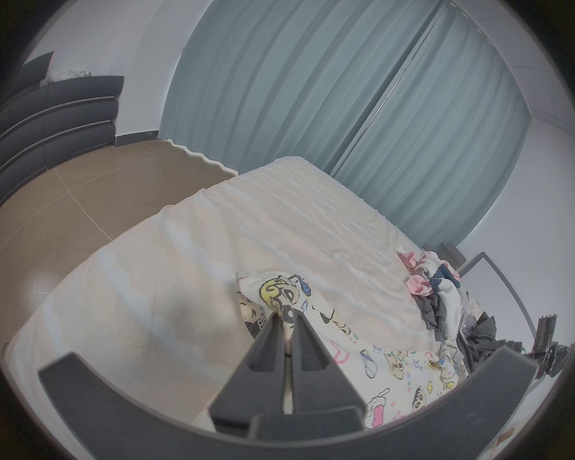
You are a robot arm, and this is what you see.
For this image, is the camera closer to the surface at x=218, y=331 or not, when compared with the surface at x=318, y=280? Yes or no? Yes.
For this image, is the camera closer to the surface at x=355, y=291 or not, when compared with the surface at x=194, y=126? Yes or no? Yes.
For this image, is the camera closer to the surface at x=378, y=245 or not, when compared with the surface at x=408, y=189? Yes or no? Yes.
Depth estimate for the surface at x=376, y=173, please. Maybe 104.5cm.
